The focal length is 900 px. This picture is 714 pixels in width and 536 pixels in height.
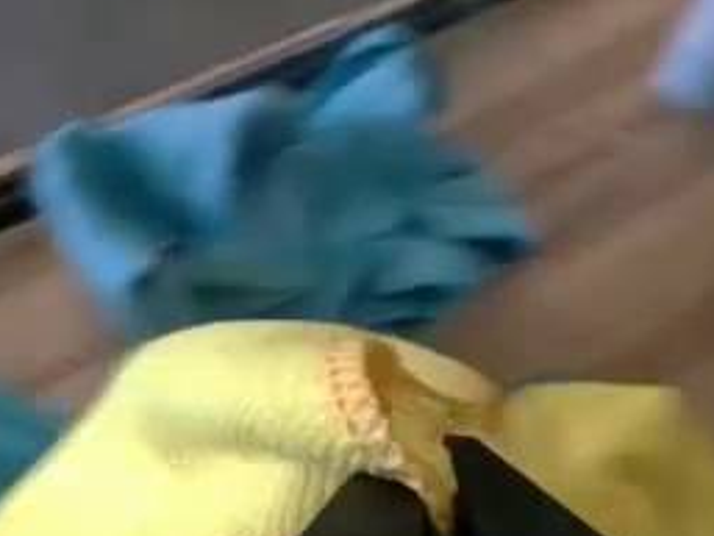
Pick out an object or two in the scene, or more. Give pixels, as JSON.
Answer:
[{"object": "cloth", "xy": [154, 526]}, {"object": "orange-stitched hem", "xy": [362, 398]}]

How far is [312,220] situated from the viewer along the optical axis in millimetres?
410

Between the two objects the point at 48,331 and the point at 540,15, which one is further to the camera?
the point at 540,15

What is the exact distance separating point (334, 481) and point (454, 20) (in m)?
0.571

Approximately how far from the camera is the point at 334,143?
1.411 feet

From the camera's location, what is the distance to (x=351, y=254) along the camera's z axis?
0.413 metres

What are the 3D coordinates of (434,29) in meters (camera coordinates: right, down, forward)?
(0.052, -0.161, 0.621)

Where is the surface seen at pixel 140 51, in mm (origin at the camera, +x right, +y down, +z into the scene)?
(-405, -401, 1704)

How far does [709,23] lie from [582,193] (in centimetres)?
13.3

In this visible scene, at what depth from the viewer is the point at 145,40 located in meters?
1.724

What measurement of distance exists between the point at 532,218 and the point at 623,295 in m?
0.071

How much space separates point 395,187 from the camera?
1.441 ft

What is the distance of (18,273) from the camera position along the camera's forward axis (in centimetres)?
47.5

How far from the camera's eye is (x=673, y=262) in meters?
0.544

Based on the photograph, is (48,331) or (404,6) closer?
(48,331)

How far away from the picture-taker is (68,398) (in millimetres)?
442

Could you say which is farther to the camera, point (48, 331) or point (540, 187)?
point (540, 187)

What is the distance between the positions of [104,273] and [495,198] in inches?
8.06
